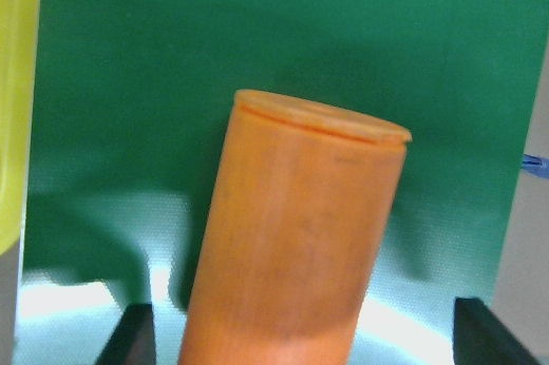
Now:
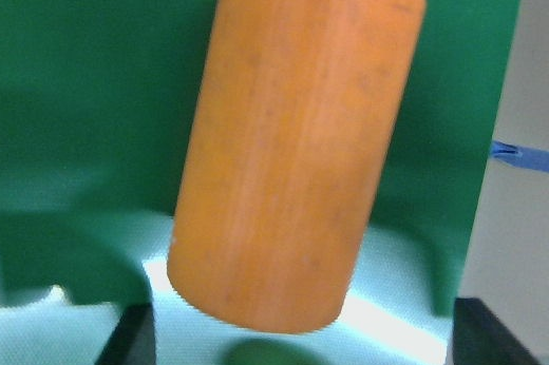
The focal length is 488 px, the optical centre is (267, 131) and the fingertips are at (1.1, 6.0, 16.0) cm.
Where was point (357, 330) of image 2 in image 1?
[372, 333]
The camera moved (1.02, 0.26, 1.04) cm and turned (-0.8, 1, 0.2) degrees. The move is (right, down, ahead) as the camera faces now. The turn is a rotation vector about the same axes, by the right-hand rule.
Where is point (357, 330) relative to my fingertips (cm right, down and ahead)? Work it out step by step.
In image 1: (372, 333)
Lens distortion: small
Corrected for the turn = (372, 333) rotated by (0.8, -1, -0.2) degrees = (363, 324)
Disparity in x = 363 - 357 = 6 px, too small to triangulate
Estimated depth ~ 15.1 cm
Right of the camera = (x - centre x) * depth / focal length = (357 - 267) * 15.1 / 488 = 2.8 cm
Down from the camera = (y - centre y) * depth / focal length = (330 - 131) * 15.1 / 488 = 6.2 cm
From the fingertips = (right, down, depth) - fingertips = (2.8, 6.2, 15.1) - (1.1, 6.0, 16.0) = (1.7, 0.2, -0.9) cm
Is that point where the fingertips would close? yes
